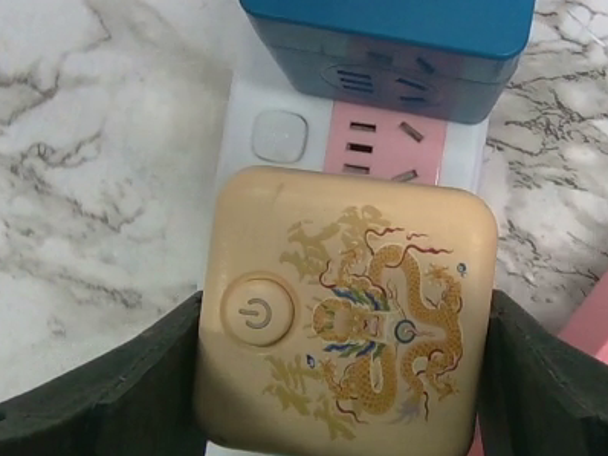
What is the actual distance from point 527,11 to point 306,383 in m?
0.084

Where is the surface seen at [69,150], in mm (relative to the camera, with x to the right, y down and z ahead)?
(-83, -28, 225)

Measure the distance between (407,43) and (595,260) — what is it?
114 millimetres

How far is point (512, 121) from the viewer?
196 millimetres

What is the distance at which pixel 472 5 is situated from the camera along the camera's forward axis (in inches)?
4.52

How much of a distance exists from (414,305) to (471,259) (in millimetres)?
14

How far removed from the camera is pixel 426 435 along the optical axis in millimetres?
110

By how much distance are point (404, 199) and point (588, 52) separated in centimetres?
12.3

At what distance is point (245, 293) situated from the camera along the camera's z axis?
0.385ft

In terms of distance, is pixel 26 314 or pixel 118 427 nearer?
pixel 118 427

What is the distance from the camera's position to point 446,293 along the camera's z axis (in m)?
0.112

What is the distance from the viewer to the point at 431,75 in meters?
0.134

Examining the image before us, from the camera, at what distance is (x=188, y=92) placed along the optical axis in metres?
0.218

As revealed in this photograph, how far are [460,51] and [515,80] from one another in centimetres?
9.2

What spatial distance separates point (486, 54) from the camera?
115mm

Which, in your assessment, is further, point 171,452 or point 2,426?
point 171,452

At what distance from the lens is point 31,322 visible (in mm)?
224

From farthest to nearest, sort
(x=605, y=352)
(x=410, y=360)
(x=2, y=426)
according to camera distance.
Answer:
(x=605, y=352) → (x=410, y=360) → (x=2, y=426)

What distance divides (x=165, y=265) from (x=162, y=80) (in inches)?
2.58

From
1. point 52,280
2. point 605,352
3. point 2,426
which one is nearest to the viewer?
point 2,426

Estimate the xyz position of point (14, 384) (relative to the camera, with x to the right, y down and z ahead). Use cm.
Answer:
(-10.1, 5.5, 22.3)

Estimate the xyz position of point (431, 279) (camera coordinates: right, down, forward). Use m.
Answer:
(0.024, 0.010, 0.112)

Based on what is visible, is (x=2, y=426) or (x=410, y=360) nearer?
(x=2, y=426)
